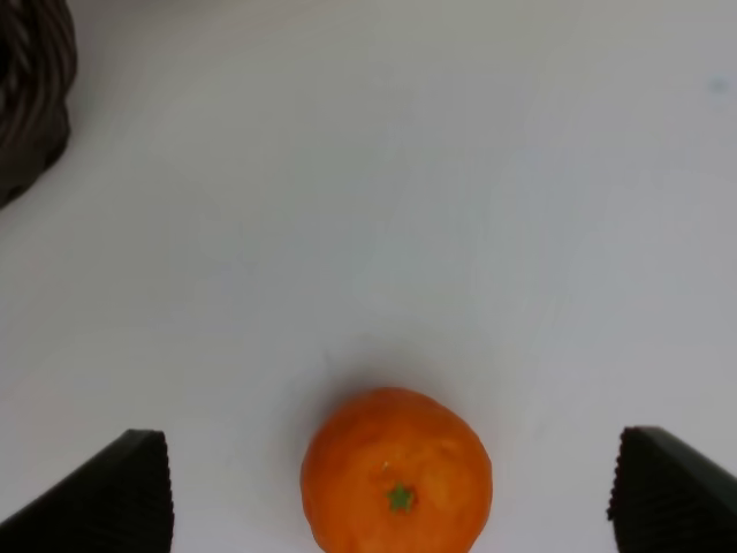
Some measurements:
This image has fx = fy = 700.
[INFO] distance from camera to the spot at (x=689, y=333) (cm): 31
[INFO] depth of the spot at (x=456, y=32) (cm): 31
[INFO] the spot at (x=50, y=281) depth estimate (cm): 29
[INFO] camera depth of the orange @ (x=397, y=472) (cm): 25
[INFO] the spot at (x=555, y=478) distance to camera (cm): 31
[INFO] the spot at (x=205, y=432) depth (from camera) (cm): 29
[INFO] distance from the spot at (x=701, y=55) to the orange @ (x=397, y=472) (cm): 23
[INFO] the spot at (x=75, y=115) distance from viewpoint (cm): 29
